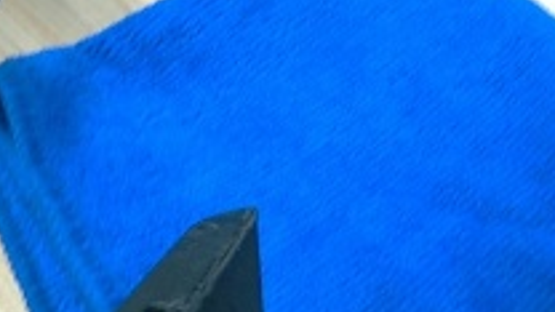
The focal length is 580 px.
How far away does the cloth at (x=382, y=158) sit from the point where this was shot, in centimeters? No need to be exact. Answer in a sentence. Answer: Looking through the camera, the cloth at (x=382, y=158) is about 14 cm away.
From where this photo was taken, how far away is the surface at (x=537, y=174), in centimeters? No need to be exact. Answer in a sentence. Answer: The surface at (x=537, y=174) lies at roughly 12 cm from the camera.
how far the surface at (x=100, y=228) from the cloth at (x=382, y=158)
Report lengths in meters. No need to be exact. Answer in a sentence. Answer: Measured point to point, the surface at (x=100, y=228) and the cloth at (x=382, y=158) are 0.07 m apart.
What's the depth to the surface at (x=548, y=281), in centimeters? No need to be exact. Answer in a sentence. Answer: Looking through the camera, the surface at (x=548, y=281) is about 11 cm away.
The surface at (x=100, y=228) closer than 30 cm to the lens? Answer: yes
